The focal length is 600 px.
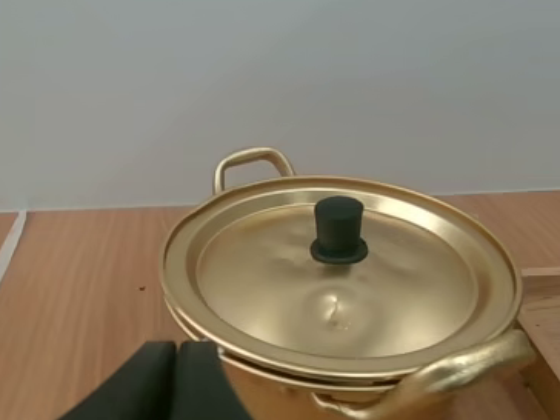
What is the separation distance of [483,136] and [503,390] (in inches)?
9.48

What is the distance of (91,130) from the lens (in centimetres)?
45.7

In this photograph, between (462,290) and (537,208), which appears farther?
(537,208)

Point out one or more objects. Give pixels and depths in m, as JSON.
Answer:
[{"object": "pot", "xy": [342, 297], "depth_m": 0.265}]

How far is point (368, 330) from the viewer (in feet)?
0.821

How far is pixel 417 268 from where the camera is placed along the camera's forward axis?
0.941ft

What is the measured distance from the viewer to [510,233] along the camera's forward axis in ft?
1.523

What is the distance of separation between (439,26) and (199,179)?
217 millimetres

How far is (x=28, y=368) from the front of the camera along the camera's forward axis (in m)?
0.325

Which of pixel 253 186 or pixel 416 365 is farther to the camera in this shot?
pixel 253 186

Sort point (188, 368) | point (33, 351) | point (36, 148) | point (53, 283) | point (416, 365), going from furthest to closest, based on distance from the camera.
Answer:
point (36, 148)
point (53, 283)
point (33, 351)
point (416, 365)
point (188, 368)

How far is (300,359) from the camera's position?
22.9cm

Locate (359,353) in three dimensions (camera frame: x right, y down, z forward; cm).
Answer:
(3.1, 5.7, 24.0)

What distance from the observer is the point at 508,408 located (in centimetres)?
30.7

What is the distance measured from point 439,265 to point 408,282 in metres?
0.027

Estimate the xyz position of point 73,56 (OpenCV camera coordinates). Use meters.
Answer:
(-0.151, -0.112, 0.429)

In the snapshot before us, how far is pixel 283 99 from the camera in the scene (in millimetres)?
463

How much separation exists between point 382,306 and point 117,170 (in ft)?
0.940
